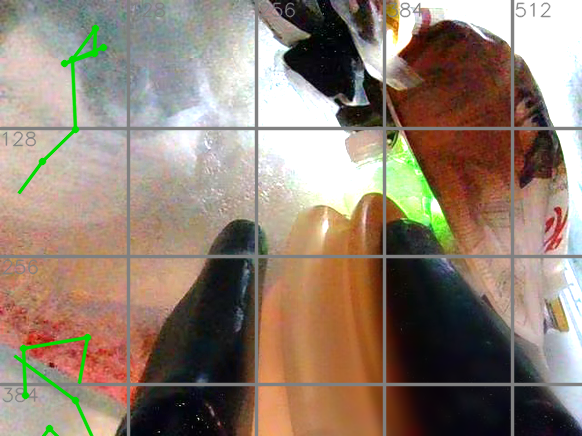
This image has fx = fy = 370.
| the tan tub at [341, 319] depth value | 0.077 m |
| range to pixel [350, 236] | 0.091 m |
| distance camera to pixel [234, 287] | 0.072 m |
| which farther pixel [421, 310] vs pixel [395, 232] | Pixel [395, 232] |
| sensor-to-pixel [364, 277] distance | 0.082 m |
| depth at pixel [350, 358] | 0.072 m |
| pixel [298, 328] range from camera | 0.081 m |
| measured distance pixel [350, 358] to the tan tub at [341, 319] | 0.008 m |
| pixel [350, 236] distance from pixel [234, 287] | 0.033 m |
